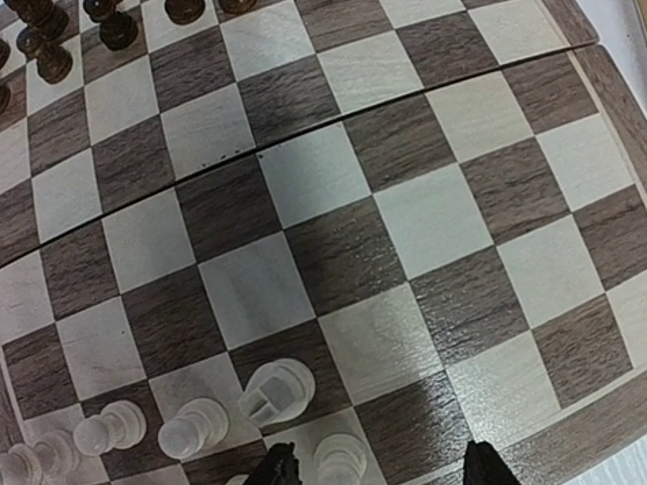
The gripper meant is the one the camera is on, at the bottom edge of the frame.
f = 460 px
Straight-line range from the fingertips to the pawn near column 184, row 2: 17.0cm.
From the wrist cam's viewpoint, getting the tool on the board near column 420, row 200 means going up.
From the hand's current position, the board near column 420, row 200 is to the right.
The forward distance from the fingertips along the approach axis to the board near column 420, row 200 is 7.7cm.
